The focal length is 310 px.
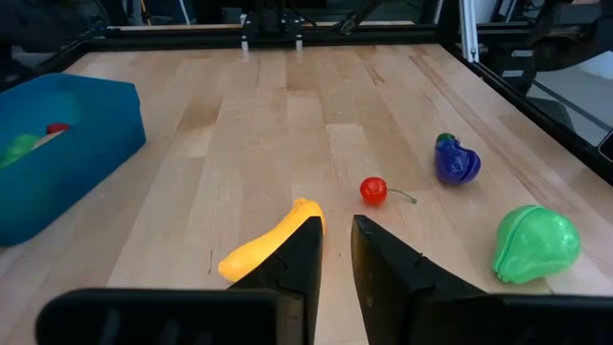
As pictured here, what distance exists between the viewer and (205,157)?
1.141 ft

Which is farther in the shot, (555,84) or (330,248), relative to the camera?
(555,84)

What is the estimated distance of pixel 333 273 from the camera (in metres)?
0.236

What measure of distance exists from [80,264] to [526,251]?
332 millimetres

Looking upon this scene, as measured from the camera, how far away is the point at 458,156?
0.299m

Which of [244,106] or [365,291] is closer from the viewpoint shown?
[365,291]

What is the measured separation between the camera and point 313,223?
3.77 inches

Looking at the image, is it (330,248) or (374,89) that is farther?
(374,89)

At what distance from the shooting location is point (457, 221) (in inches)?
10.90

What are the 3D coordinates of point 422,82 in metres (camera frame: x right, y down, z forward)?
(0.185, -0.151, 0.503)

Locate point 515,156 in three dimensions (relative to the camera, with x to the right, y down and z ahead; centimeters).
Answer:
(23.7, -2.2, 35.3)

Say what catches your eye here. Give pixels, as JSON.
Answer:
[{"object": "banana", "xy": [270, 248]}]

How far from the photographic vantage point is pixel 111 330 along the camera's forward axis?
3.6 centimetres

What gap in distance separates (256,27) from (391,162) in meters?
0.457

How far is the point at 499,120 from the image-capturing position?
0.415 metres

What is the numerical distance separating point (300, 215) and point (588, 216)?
0.268 meters

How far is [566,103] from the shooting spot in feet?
7.295

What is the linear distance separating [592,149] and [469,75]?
0.760ft
